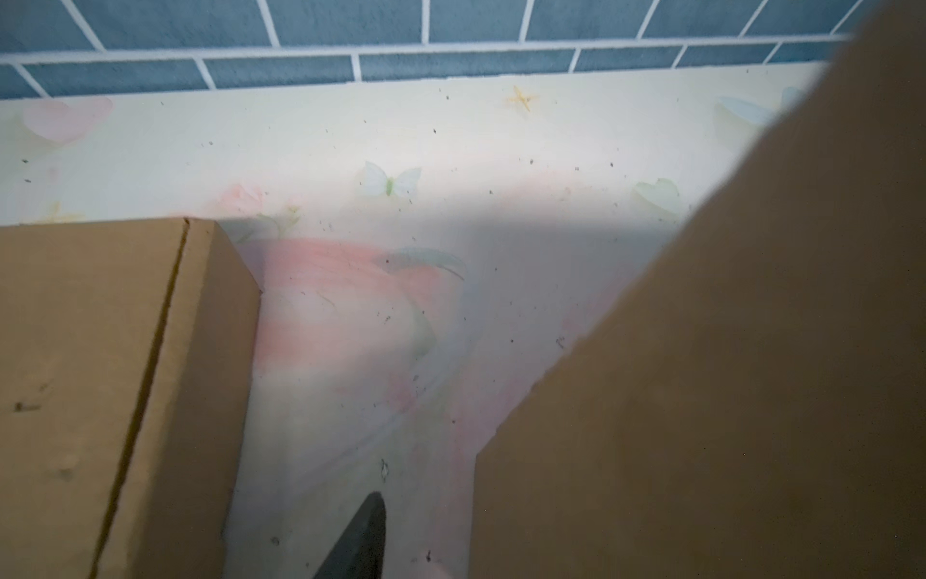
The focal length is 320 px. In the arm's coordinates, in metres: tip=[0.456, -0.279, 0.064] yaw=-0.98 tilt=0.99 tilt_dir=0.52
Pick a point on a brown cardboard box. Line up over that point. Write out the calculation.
Brown cardboard box: pixel (130, 302)
Going straight down, the gripper lands at: (435, 508)
Gap right in the image ≈ -0.112 m
Gap up in the image ≈ 0.059 m
Image right, in the arm's axes = (cos(yaw), sin(yaw)) = (cos(-0.98), sin(-0.98)) = (0.557, -0.830)
Image up, in the arm's axes = (-sin(yaw), cos(yaw)) = (0.830, 0.557)
Move = gap right · image right + gap up · image up = -0.112 · (0.557, -0.830) + 0.059 · (0.830, 0.557) = (-0.013, 0.126) m
New position = tip + move = (0.456, -0.279) + (-0.013, 0.126) = (0.443, -0.153) m
Length of the move = √((-0.013)² + 0.126²) = 0.127 m
Lined up before moving (within 0.02 m)? 0.127 ≥ 0.02, so no
